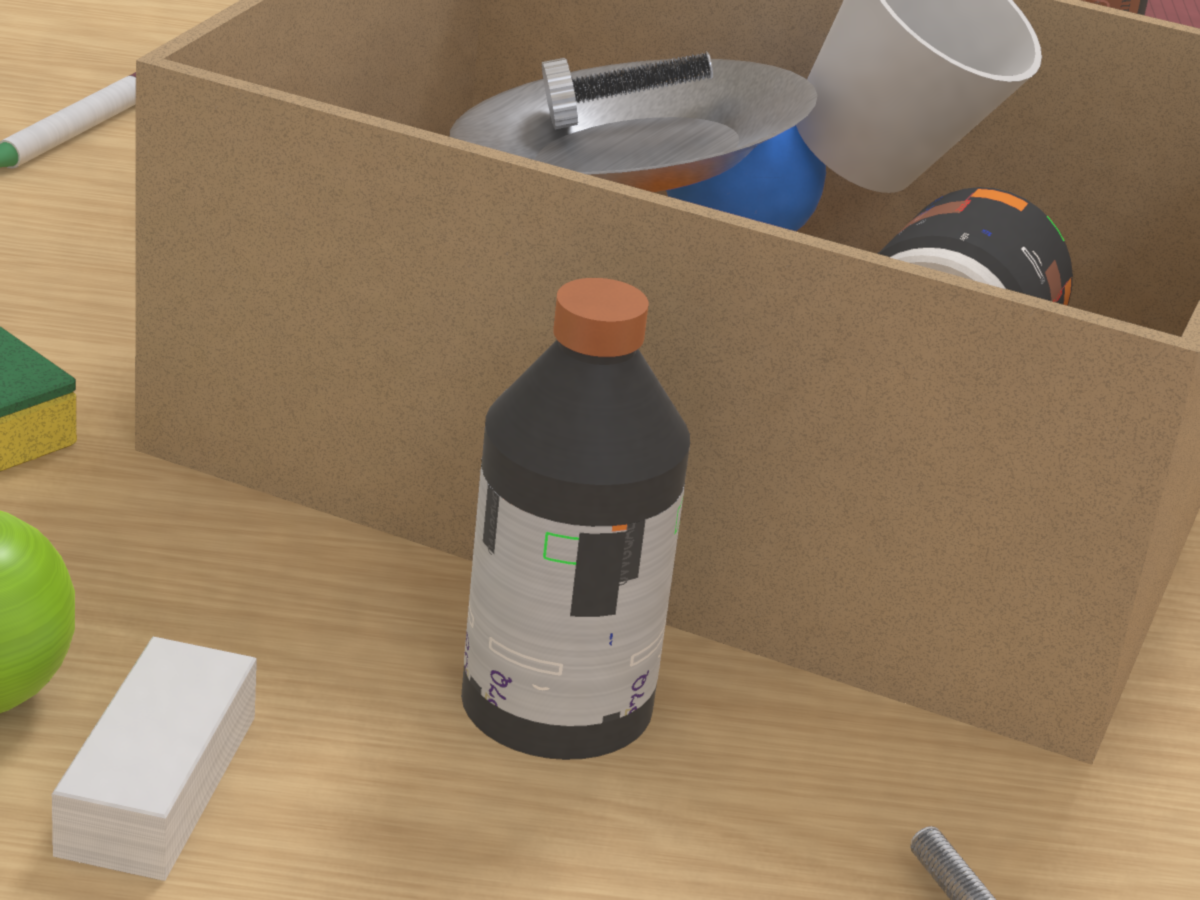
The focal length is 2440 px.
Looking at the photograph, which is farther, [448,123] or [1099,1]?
[1099,1]

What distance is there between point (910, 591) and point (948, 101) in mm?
230

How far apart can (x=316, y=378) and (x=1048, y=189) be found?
36.2cm

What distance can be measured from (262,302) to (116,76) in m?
0.425

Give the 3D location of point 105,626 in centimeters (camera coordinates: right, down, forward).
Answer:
(-18.0, 6.4, 88.9)

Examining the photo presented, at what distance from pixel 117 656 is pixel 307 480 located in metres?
0.123

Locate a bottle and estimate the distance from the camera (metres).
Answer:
[575, 537], 0.801 metres

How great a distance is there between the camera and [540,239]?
0.870 meters

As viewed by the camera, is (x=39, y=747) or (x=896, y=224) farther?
(x=896, y=224)

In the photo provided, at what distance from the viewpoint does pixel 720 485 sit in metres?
0.887

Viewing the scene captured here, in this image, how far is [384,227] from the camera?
0.894m

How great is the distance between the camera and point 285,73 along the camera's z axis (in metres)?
1.005

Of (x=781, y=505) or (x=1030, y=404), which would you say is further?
(x=781, y=505)

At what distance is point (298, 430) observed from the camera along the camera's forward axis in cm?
95.4

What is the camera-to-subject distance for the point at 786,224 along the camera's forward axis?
105.4 centimetres

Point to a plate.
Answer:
[648, 124]

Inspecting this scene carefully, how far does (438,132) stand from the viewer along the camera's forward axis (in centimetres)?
117.1

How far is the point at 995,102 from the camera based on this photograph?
1.006 m

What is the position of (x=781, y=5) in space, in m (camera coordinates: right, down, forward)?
(0.083, -0.203, 1.112)
